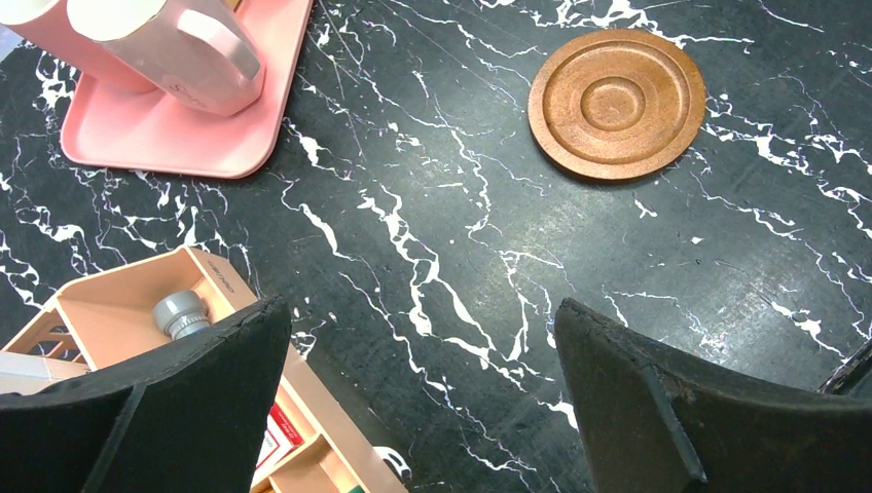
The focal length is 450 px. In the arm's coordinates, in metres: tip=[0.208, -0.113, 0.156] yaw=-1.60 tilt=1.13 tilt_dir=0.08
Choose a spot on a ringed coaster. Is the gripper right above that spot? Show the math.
Ringed coaster: pixel (616, 107)
Going straight down, the gripper lands at: (471, 330)
Error right in the picture ≈ 0.100 m
Error up in the picture ≈ 0.144 m
Picture right, in the arm's axes = (cos(yaw), sin(yaw)) = (cos(-1.60), sin(-1.60)) = (-0.029, -1.000)
Picture up, in the arm's axes = (-sin(yaw), cos(yaw)) = (1.000, -0.029)
Move = error right × picture right + error up × picture up = 0.100 × (-0.029, -1.000) + 0.144 × (1.000, -0.029) = (0.141, -0.104) m
Target = tip + move = (0.208, -0.113) + (0.141, -0.104) = (0.349, -0.217) m
Distance to move = √(0.141² + (-0.104)²) = 0.175 m
Lined up (within 0.02 m)? 0.175 ≥ 0.02, so no
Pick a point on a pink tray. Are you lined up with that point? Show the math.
Pink tray: pixel (135, 133)
Going straight down, the gripper lands at: (471, 330)
Error right in the picture ≈ -0.296 m
Error up in the picture ≈ 0.174 m
Picture right, in the arm's axes = (cos(yaw), sin(yaw)) = (cos(-1.60), sin(-1.60)) = (-0.029, -1.000)
Picture up, in the arm's axes = (-sin(yaw), cos(yaw)) = (1.000, -0.029)
Move = error right × picture right + error up × picture up = -0.296 × (-0.029, -1.000) + 0.174 × (1.000, -0.029) = (0.183, 0.291) m
Target = tip + move = (0.208, -0.113) + (0.183, 0.291) = (0.391, 0.178) m
Distance to move = √(0.183² + 0.291²) = 0.344 m
Lined up (within 0.02 m)? 0.344 ≥ 0.02, so no
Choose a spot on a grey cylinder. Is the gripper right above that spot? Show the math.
Grey cylinder: pixel (180, 310)
Going straight down, the gripper lands at: (471, 330)
Error right in the picture ≈ -0.200 m
Error up in the picture ≈ 0.013 m
Picture right, in the arm's axes = (cos(yaw), sin(yaw)) = (cos(-1.60), sin(-1.60)) = (-0.029, -1.000)
Picture up, in the arm's axes = (-sin(yaw), cos(yaw)) = (1.000, -0.029)
Move = error right × picture right + error up × picture up = -0.200 × (-0.029, -1.000) + 0.013 × (1.000, -0.029) = (0.019, 0.200) m
Target = tip + move = (0.208, -0.113) + (0.019, 0.200) = (0.227, 0.087) m
Distance to move = √(0.019² + 0.200²) = 0.201 m
Lined up (within 0.02 m)? 0.201 ≥ 0.02, so no
